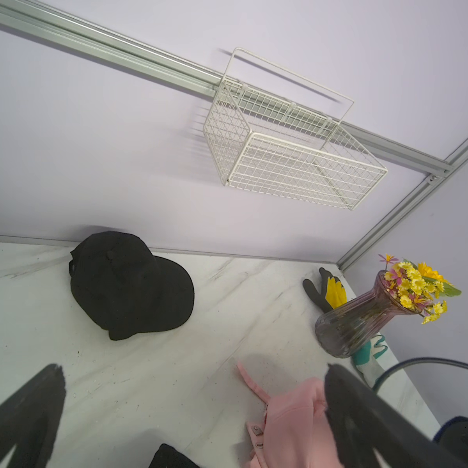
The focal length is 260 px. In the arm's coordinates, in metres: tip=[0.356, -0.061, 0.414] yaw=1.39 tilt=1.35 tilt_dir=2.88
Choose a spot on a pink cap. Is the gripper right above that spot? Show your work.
Pink cap: at (291, 421)
Spot straight below the gripper: below the picture
Error right in the picture ≈ 0.270 m
Error up in the picture ≈ 0.095 m
Picture right, in the arm's axes = (cos(yaw), sin(yaw)) = (cos(1.39), sin(1.39)) = (0.180, 0.984)
Picture up, in the arm's axes = (-sin(yaw), cos(yaw)) = (-0.984, 0.180)
Move = error right * picture right + error up * picture up = 0.270 * (0.180, 0.984) + 0.095 * (-0.984, 0.180) = (-0.045, 0.283) m
New position = tip + move = (0.356, -0.061) + (-0.045, 0.283) = (0.311, 0.222) m
Distance to move = sqrt((-0.045)^2 + 0.283^2) = 0.287 m
Lined up (within 0.02 m)? 0.287 >= 0.02, so no
